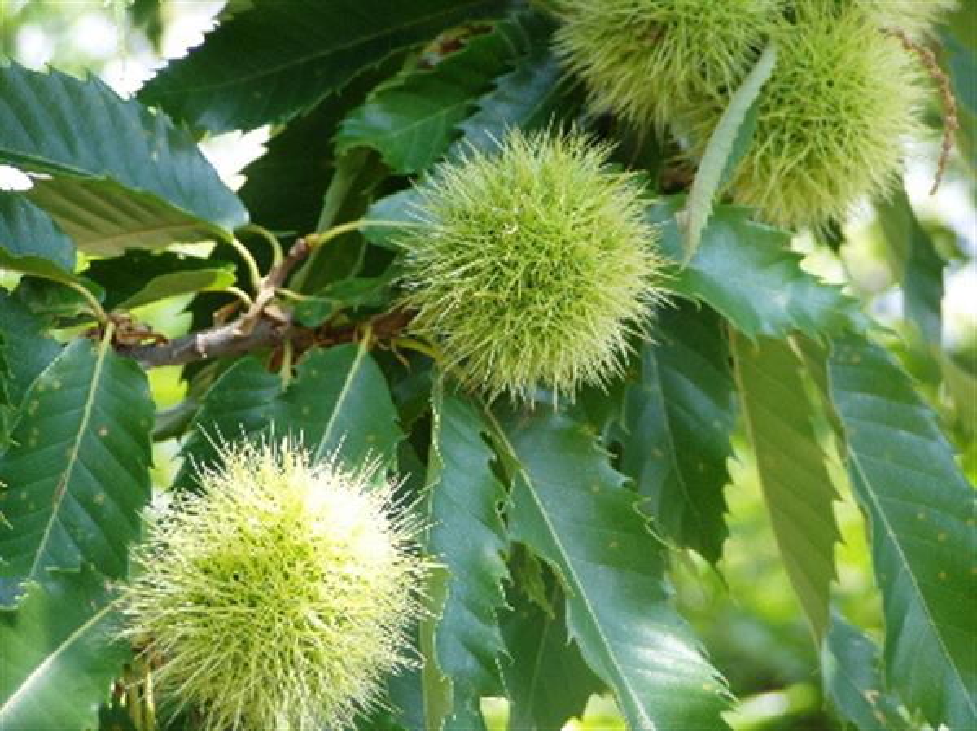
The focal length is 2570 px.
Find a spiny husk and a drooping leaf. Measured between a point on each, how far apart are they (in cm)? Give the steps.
Spiny husk: pixel (531, 266), depth ≈ 59.1 cm
Drooping leaf: pixel (466, 549), depth ≈ 58.0 cm
Offset in the image plane ≈ 6.6 cm
Depth offset = 59.1 − 58.0 = 1.1 cm
Distance = √(offset in the image plane² + depth offset²) = √(6.6² + 1.1²) = 6.7 cm
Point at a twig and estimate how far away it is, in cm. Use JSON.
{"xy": [264, 339], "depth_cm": 62.5}
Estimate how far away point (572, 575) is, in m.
0.596
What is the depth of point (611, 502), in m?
0.607
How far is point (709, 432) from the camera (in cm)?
69.8
